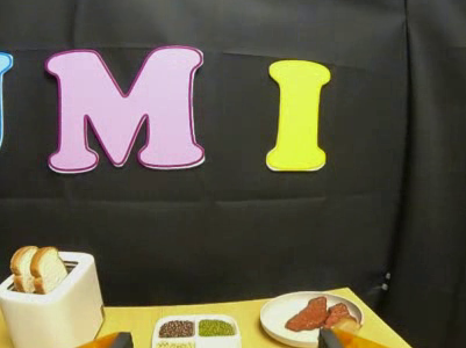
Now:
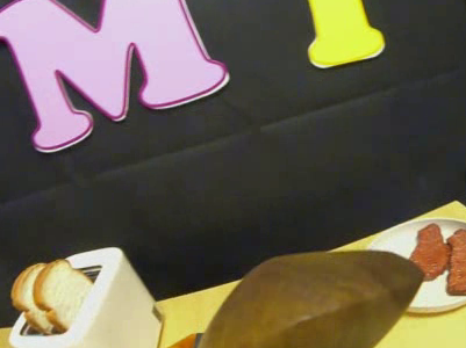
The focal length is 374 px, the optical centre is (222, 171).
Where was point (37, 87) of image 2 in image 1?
[67, 122]
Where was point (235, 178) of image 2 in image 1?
[184, 232]
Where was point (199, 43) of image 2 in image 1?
[192, 129]
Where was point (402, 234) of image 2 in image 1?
[297, 299]
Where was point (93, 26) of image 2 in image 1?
[124, 91]
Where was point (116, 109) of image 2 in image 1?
[118, 158]
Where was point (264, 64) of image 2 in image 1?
[233, 156]
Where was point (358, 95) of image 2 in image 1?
[295, 196]
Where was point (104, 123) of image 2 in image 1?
[106, 165]
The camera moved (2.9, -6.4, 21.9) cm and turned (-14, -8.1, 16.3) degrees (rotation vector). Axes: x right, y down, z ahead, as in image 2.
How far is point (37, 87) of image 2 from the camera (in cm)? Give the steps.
Same point in image 1: (67, 122)
Lens distortion: too large to triangulate
Estimated depth: about 57.0 cm
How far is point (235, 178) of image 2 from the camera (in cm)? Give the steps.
Same point in image 1: (184, 232)
Lens distortion: too large to triangulate
Estimated depth: about 68.6 cm
